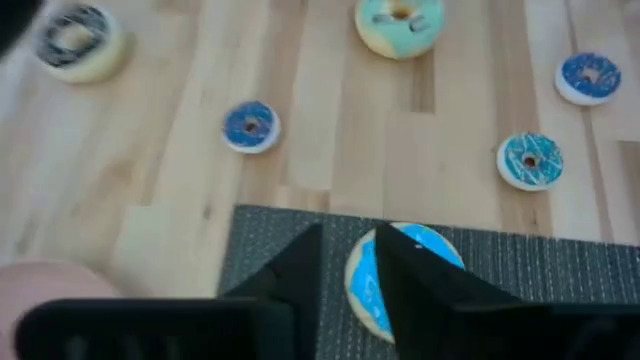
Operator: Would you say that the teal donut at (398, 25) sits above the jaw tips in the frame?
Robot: yes
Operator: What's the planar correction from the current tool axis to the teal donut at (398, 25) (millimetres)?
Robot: right: 58, up: 90
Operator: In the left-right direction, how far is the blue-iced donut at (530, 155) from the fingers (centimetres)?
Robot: right: 15.5
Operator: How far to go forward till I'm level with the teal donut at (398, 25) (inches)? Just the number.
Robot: 8.9
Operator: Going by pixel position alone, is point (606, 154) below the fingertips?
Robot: no
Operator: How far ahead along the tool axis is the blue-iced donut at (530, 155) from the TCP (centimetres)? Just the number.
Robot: 15.2
